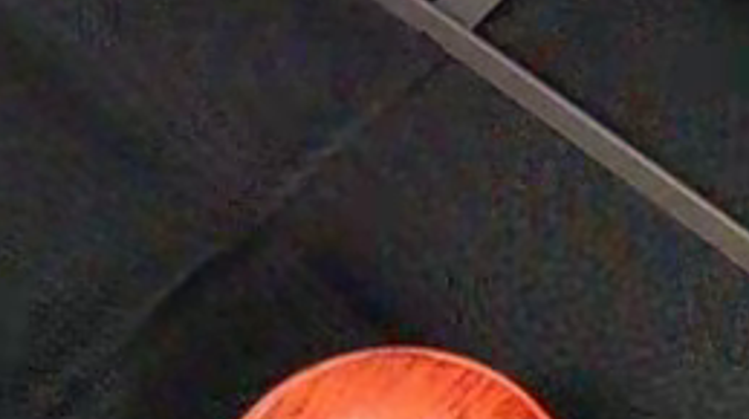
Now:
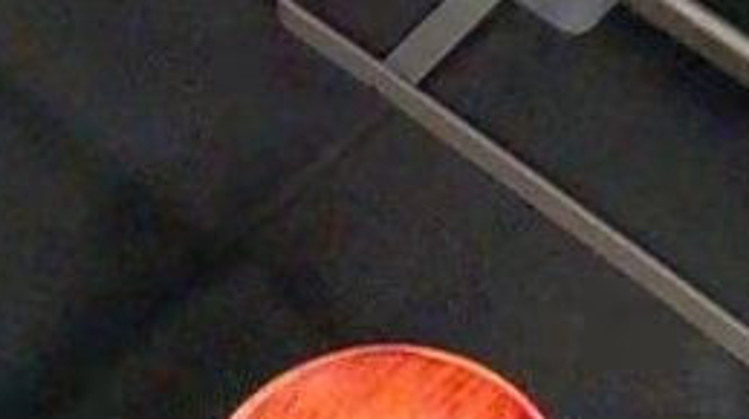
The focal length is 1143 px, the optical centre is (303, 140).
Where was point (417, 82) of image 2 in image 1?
[474, 26]
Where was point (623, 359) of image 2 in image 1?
[713, 350]
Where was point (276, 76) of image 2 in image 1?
[310, 20]
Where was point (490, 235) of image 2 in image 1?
[558, 205]
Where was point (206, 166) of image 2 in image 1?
[232, 125]
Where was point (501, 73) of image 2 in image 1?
[571, 15]
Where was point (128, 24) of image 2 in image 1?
out of view
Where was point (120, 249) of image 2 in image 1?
[133, 223]
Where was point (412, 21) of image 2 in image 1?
out of view
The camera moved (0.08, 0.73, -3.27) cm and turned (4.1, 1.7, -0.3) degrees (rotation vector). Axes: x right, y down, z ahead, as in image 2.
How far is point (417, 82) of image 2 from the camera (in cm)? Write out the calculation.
Same point in image 1: (474, 26)
Lens distortion: small
Without the rotation = (474, 26) rotated by (-4.1, -1.7, 0.3) degrees = (439, 109)
Shift in y = 109 − 82 = 27 px
Pixels from centre = 109 − 140 = -31 px
Depth = (focal length × move down − pixels from centre × move ahead) / shift = (1143 × 0.73 − (-31) × (-3.27)) / 27 = (834.39 − 101.37) / 27 = 733.02 / 27 = 27.1 cm
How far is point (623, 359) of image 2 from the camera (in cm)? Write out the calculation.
Same point in image 1: (713, 350)
Lens distortion: small
Without the rotation = (713, 350) rotated by (-4.1, -1.7, 0.3) degrees = (680, 435)
Shift in y = 435 − 359 = 76 px
Pixels from centre = 435 − 140 = 295 px
Depth = (focal length × move down − pixels from centre × move ahead) / shift = (1143 × 0.73 − 295 × (-3.27)) / 76 = (834.39 − (-964.65)) / 76 = 1799.04 / 76 = 23.7 cm
